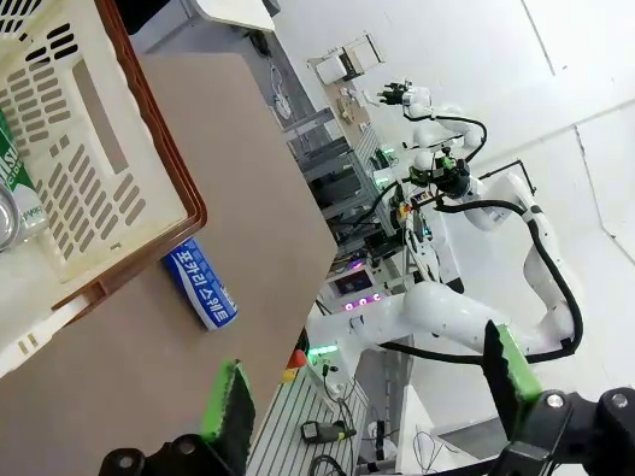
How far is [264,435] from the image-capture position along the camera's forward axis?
0.827 metres

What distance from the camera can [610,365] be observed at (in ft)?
8.775

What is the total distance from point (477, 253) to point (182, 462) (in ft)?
12.906

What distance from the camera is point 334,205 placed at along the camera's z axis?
2837mm

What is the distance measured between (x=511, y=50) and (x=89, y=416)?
13.997ft

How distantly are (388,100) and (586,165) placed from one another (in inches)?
100.14

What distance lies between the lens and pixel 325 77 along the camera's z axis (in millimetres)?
2480

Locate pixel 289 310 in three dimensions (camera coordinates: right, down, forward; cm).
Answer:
(-5.4, 14.0, 83.9)

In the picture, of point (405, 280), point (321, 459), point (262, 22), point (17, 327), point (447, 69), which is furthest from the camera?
point (447, 69)

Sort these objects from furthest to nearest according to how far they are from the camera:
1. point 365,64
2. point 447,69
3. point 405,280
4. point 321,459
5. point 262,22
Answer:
point 447,69 > point 405,280 > point 365,64 > point 262,22 > point 321,459

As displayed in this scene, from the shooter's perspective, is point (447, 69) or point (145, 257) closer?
point (145, 257)

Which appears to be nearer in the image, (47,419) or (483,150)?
(47,419)

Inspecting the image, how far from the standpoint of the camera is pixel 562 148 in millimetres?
3816

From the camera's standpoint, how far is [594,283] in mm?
3472

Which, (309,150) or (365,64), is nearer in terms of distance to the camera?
(365,64)

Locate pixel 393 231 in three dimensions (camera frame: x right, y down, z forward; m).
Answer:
(0.482, -0.037, 2.746)

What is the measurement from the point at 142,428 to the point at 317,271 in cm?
64.0

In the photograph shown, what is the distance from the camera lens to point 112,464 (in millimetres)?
83

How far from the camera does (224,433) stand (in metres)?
0.100

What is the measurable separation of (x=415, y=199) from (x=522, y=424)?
3.220 m

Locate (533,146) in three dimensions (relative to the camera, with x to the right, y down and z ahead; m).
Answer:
(2.130, -0.902, 3.896)

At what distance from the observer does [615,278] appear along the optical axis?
131.65 inches

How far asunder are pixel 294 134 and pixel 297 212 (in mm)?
1744
